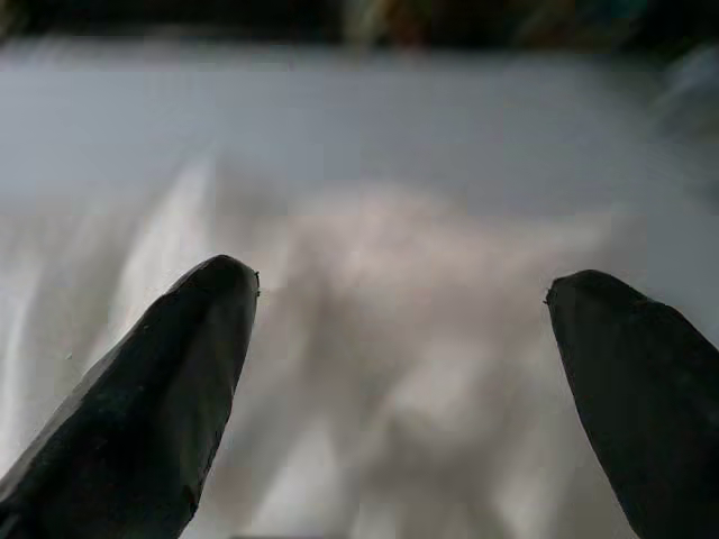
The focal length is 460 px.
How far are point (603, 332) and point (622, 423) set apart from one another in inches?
0.60

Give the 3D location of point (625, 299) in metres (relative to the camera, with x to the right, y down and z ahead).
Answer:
(0.048, 0.006, 0.082)

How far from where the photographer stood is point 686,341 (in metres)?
0.07

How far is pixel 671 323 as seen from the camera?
0.07 metres

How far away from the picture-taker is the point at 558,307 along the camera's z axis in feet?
0.33

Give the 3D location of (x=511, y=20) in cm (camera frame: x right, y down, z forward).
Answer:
(29.5, -47.5, 88.4)

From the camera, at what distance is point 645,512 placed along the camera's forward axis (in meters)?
0.07

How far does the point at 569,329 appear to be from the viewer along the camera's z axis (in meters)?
0.10

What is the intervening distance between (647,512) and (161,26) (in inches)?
40.55

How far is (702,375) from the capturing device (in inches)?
2.50

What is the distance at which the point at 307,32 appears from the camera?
87.8 cm

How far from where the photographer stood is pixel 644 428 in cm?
7.1

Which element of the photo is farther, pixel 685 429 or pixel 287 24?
pixel 287 24

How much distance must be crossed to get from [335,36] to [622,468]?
944 mm

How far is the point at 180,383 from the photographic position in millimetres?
64

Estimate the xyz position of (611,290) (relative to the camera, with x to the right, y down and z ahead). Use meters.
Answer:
(0.048, 0.005, 0.086)

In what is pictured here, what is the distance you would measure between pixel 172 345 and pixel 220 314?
0.01 metres

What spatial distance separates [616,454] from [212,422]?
0.226ft
